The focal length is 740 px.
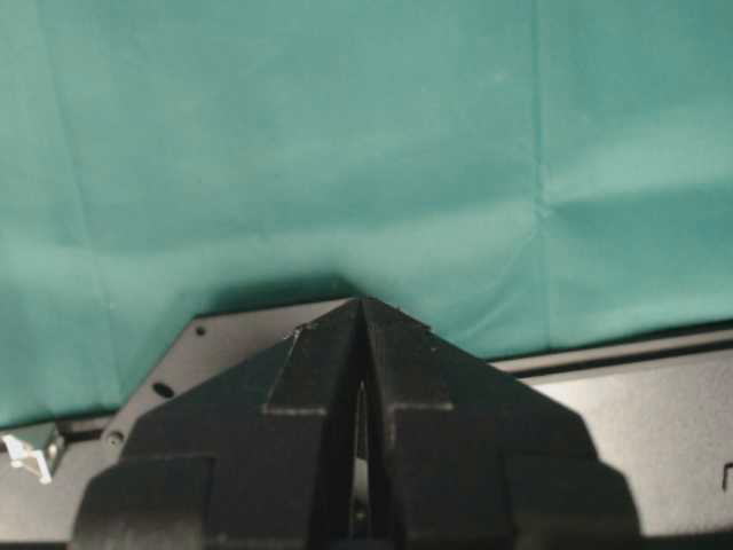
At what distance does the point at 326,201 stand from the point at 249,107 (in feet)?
0.177

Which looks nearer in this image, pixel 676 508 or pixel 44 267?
pixel 44 267

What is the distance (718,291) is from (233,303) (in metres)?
0.240

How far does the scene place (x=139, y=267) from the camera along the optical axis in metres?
0.350

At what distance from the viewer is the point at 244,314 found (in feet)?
1.119

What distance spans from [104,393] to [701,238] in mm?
302

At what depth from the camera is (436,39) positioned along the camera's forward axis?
323 millimetres

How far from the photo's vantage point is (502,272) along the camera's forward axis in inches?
14.17

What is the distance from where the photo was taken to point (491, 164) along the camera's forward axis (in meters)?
0.342

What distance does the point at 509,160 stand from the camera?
0.342 metres

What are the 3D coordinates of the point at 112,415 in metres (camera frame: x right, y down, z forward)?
(-0.124, 0.065, 0.371)

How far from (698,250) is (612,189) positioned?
0.184 feet

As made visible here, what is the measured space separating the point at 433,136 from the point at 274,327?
0.113 meters

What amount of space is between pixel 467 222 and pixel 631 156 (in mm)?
81

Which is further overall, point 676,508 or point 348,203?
point 676,508

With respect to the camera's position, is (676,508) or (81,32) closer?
(81,32)

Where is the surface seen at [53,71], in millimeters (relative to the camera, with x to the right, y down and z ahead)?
(-132, -92, 319)

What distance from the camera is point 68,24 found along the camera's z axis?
31.5 cm

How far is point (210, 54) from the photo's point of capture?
0.319 metres

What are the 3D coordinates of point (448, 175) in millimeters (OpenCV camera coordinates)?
(40, -50, 343)

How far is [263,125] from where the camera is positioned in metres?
0.330
